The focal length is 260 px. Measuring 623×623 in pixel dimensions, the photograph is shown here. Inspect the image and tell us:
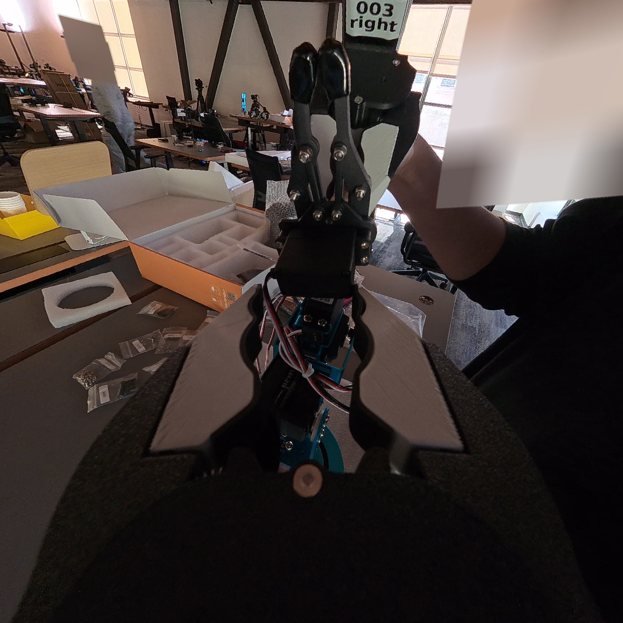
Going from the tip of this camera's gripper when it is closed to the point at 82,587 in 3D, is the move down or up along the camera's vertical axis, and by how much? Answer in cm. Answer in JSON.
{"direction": "down", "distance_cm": 5.6}

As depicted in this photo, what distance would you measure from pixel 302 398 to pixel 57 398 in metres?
0.395

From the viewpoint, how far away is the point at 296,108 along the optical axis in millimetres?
113

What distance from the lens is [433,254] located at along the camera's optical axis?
0.345 m

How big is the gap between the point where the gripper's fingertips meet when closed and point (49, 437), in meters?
0.399

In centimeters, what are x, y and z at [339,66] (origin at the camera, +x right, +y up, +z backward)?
(1.1, 9.3, -9.9)

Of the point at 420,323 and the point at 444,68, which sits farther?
the point at 444,68

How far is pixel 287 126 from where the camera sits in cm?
407.7

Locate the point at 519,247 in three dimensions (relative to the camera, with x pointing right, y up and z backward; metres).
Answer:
(0.247, 0.076, -0.309)

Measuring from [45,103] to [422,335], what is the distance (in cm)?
739.6

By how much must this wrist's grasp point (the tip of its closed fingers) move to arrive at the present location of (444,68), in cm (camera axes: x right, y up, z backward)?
(231.6, 421.9, -440.3)

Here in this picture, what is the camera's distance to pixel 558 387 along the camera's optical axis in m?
0.226

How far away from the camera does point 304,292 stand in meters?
0.143

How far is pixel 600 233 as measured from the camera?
25.4 cm

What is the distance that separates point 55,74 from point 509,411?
7.343 m

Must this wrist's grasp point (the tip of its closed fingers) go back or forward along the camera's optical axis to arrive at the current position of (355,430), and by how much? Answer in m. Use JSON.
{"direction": "back", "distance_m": 0.074}

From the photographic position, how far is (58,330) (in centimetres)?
44.7

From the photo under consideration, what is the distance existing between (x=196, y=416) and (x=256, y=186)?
9.225 ft

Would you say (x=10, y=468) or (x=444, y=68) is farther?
(x=444, y=68)

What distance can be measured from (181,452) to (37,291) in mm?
687

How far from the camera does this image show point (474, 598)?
38 millimetres

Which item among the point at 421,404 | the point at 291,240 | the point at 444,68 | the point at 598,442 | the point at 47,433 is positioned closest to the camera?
the point at 421,404

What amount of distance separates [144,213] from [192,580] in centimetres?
84.7

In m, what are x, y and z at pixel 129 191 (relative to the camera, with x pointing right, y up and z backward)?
(-0.539, 0.356, -0.777)

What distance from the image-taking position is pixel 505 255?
0.313m

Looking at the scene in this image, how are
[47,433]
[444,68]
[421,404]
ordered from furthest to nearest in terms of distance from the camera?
[444,68] > [47,433] > [421,404]

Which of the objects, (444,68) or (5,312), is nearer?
(5,312)
